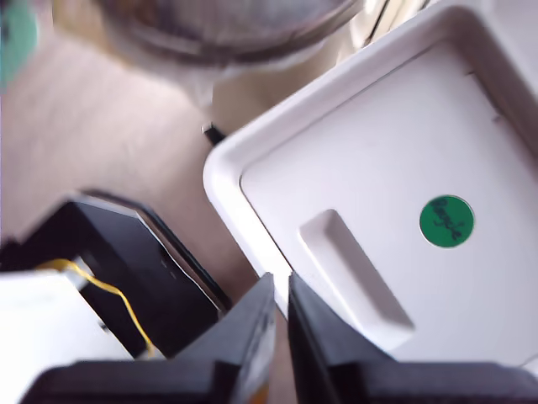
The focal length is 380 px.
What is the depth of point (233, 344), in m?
0.08
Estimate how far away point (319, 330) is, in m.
0.09
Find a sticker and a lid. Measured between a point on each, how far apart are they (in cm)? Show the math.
Sticker: at (446, 220), depth ≈ 25.6 cm
Lid: at (370, 160), depth ≈ 25.9 cm
Gap across the image ≈ 6.4 cm
Depth gap = 25.9 − 25.6 = 0.3 cm
Straight-line distance = √(gap across the image² + depth gap²) = √(6.4² + 0.3²) = 6.4 cm
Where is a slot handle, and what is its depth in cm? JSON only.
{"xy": [353, 269], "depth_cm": 26.1}
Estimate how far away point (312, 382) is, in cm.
9.1
